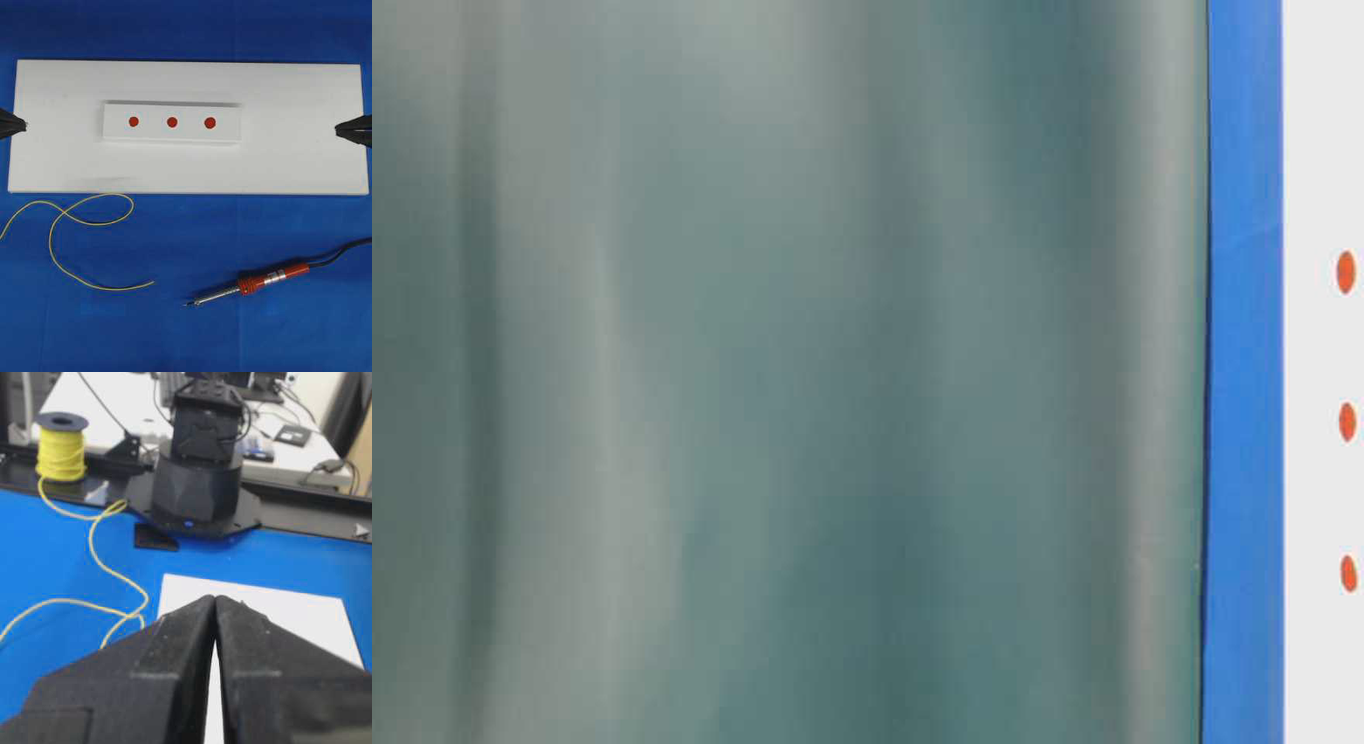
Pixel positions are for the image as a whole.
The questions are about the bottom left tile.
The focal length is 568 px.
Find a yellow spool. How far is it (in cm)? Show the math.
Pixel: (60, 442)
Edge pixels: (59, 481), (61, 412)
Size in the image = √((61 - 59)² + (481 - 412)²) = 69 px
True size ≈ 10.8 cm
Depth = focal length · true size / size in the image = 568 · 10.8 / 69 = 88.9 cm
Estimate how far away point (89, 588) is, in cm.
63.9
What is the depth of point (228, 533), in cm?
76.1
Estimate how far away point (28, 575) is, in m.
0.640
